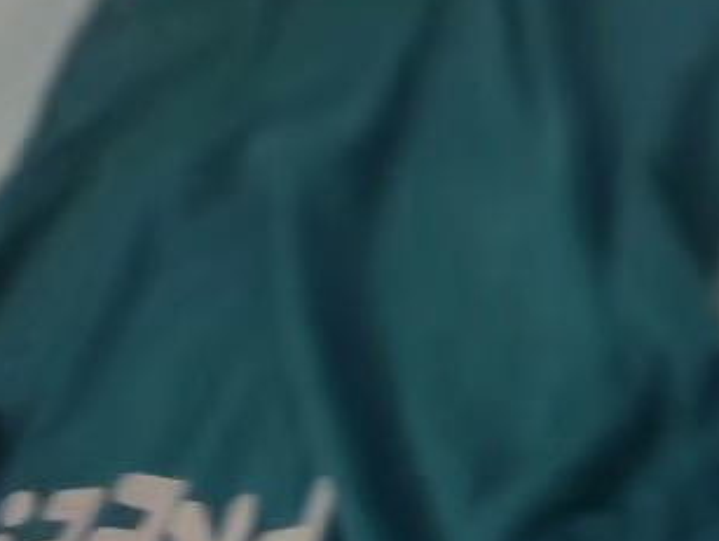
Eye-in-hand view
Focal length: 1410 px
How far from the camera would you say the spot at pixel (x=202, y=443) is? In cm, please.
about 46.2 centimeters
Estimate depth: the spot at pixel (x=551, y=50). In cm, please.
about 47.1 centimeters
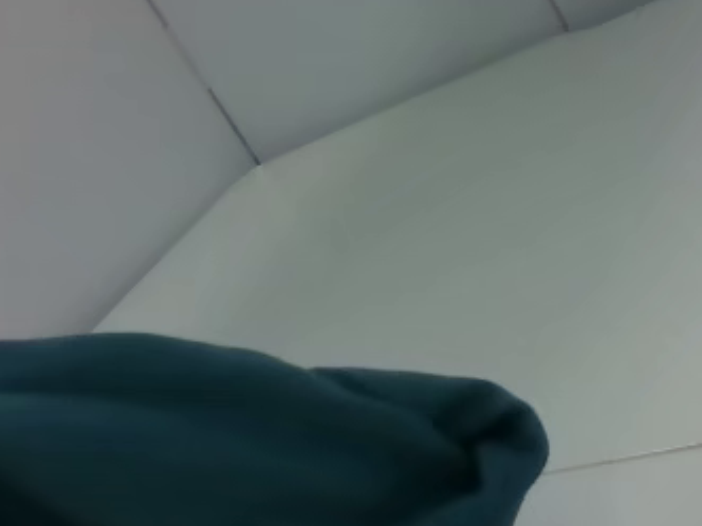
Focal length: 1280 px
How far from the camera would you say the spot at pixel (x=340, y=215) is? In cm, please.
about 100.5 centimeters
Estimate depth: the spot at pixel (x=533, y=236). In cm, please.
about 73.8 centimeters
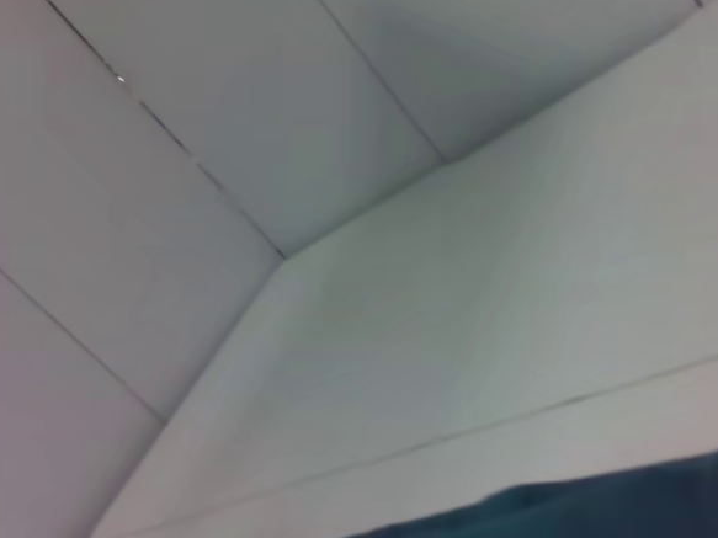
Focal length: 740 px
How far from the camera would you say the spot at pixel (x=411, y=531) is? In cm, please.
about 48.3 centimeters
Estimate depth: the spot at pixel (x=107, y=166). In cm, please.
about 113.9 centimeters
